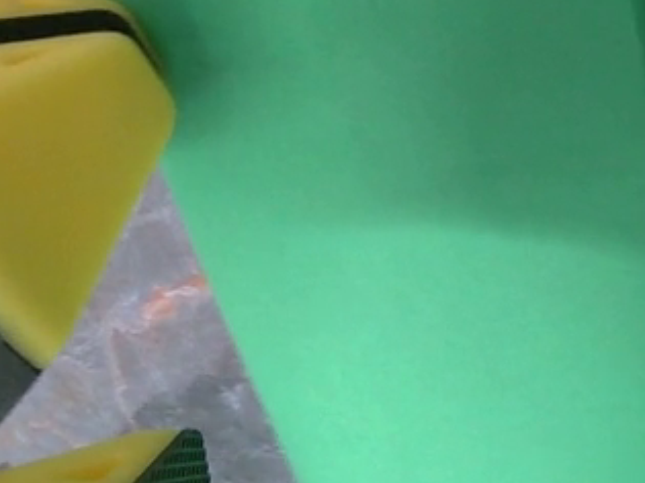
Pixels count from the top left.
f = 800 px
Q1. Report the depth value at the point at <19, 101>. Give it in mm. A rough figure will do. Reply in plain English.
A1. Its depth is about 98 mm.

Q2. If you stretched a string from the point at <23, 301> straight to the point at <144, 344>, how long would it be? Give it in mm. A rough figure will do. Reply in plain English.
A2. My estimate is 99 mm.

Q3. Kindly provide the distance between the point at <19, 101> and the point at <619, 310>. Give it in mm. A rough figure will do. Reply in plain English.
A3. Somewhere around 73 mm.

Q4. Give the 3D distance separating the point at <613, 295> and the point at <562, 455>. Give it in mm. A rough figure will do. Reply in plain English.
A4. approx 30 mm

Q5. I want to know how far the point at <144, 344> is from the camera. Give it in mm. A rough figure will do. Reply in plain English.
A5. About 196 mm from the camera.

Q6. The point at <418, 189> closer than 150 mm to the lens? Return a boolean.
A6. True

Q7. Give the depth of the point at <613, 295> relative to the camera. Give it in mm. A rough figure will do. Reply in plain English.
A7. Estimated at 88 mm.

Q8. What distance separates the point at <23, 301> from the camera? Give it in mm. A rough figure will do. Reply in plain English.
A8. Depth: 99 mm.

